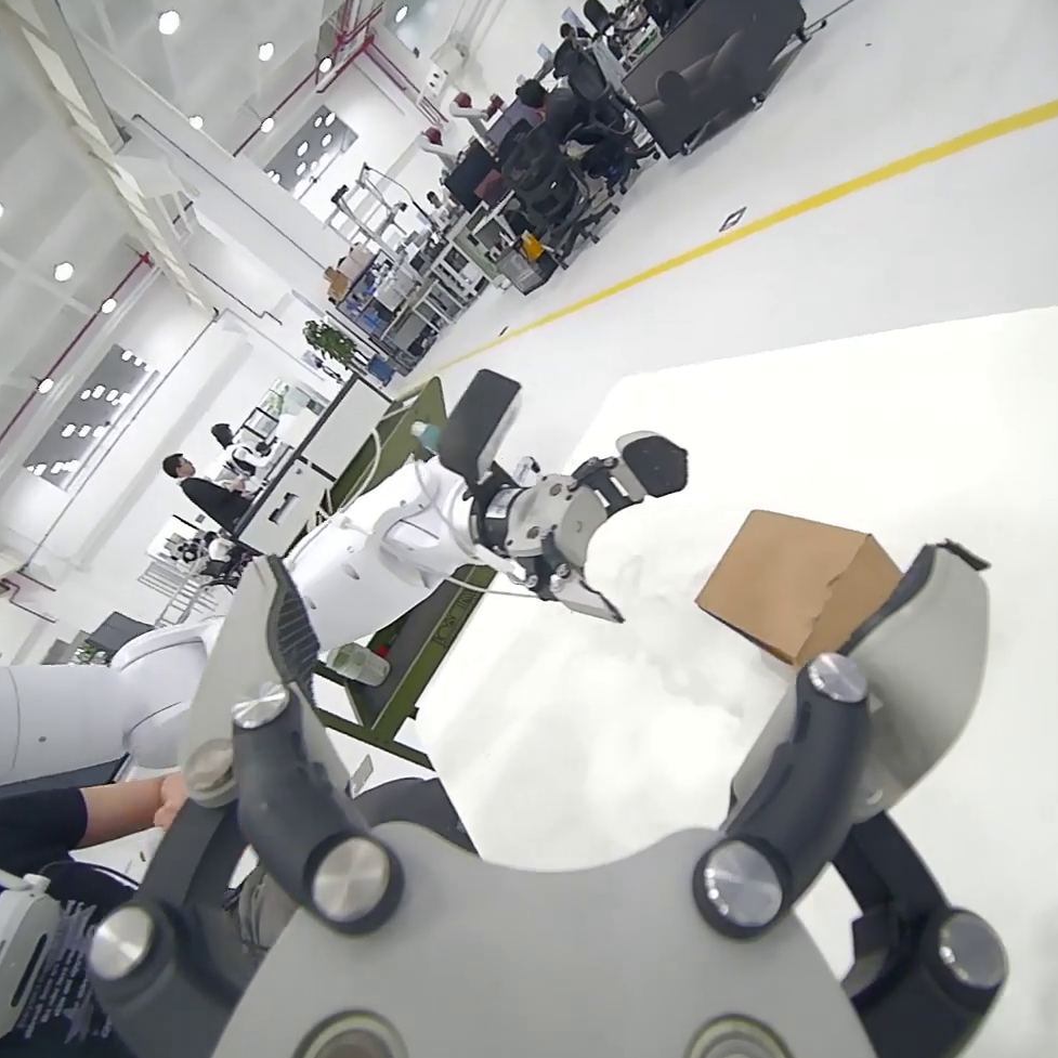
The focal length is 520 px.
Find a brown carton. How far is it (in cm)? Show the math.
Location: (792, 583)
Edge pixels: (760, 646), (837, 527)
Span in pixels = √((837 - 760)² + (646 - 527)²) = 142 px
Real span ≈ 8.1 cm
Distance = focal length × real span / span in pixels = 520 × 8.1 / 142 = 29.7 cm
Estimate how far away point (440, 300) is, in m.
5.598
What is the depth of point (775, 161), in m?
2.427
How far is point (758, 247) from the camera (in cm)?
209.7
